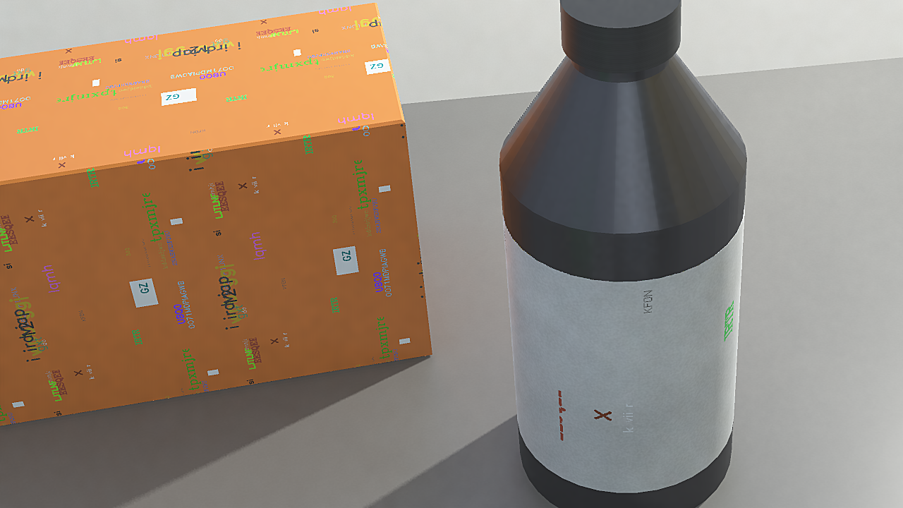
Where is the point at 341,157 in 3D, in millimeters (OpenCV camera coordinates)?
(-33, -29, 475)

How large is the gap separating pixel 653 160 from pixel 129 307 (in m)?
0.19

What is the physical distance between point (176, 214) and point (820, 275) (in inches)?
8.80

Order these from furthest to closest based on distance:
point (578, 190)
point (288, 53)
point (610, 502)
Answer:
point (288, 53) > point (610, 502) > point (578, 190)

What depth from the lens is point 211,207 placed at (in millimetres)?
479

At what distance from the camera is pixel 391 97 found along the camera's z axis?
0.48 meters

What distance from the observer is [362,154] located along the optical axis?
0.48 meters

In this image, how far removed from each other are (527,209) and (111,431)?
18.3cm

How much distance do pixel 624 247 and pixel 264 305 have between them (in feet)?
0.49

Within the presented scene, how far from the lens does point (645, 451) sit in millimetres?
449

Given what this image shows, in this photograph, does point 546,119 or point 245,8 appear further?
point 245,8

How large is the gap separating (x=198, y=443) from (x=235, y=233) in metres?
0.07

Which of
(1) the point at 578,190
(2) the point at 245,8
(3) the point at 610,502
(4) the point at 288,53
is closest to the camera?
(1) the point at 578,190

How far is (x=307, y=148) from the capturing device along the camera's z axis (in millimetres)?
471

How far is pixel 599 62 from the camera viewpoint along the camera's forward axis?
0.39 metres

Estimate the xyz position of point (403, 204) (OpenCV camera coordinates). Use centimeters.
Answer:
(-1.5, -1.5, 49.0)

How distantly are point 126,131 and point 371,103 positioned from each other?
0.07 meters

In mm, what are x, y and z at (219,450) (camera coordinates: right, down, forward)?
(-75, 63, 507)

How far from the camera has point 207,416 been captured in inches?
20.42

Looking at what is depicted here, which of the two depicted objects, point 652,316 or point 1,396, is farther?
point 1,396

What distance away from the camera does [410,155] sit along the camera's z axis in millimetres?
621

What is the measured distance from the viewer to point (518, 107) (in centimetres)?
64.1

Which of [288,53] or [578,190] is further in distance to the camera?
[288,53]
